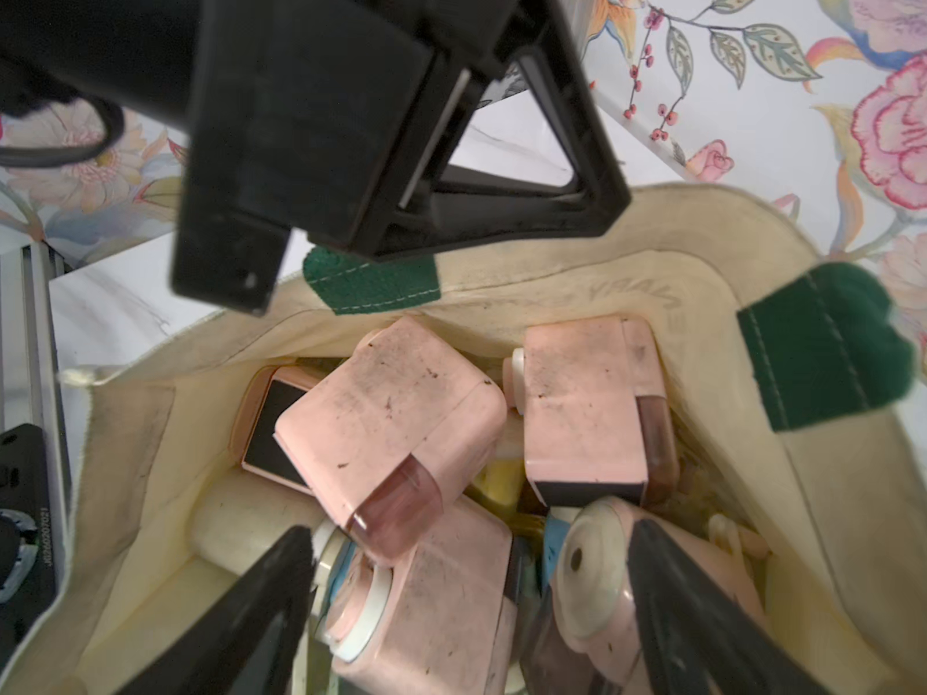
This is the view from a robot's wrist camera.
Input: how far sideways is the pink sharpener near column 449, row 600 from the tool tip
Roughly is fine.
Output: 7 mm left
Input: What distance is the pink sharpener near column 449, row 600 from the camera at?
[1] 45 mm
[2] 23 mm
[3] 86 mm
[4] 165 mm
Output: 4
Input: Gripper-frame vertical error to the pink sharpener near column 449, row 600?
[1] 81 mm up
[2] 81 mm down
Output: 2
